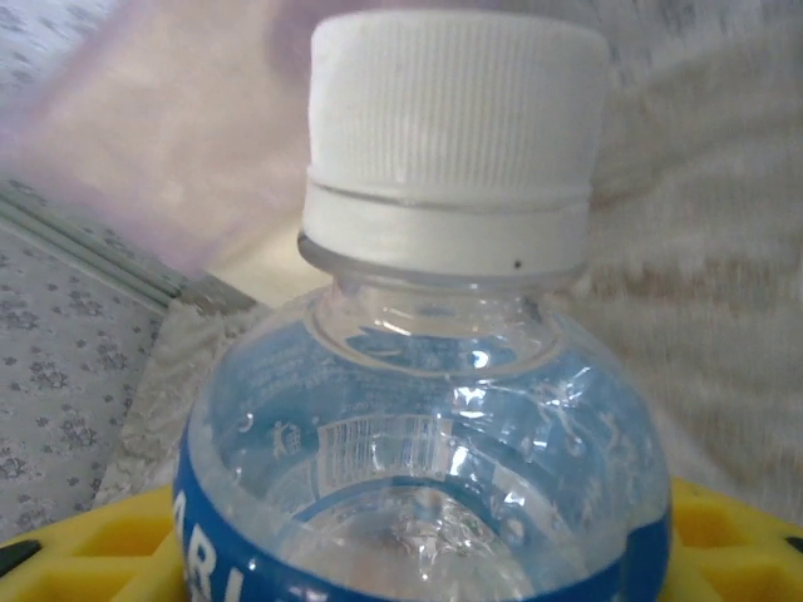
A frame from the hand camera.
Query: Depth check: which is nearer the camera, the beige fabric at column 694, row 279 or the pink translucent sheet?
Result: the pink translucent sheet
